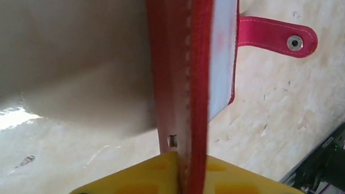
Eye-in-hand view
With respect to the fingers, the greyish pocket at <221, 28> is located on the right.
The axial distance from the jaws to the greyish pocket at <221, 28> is 7.5 centimeters.
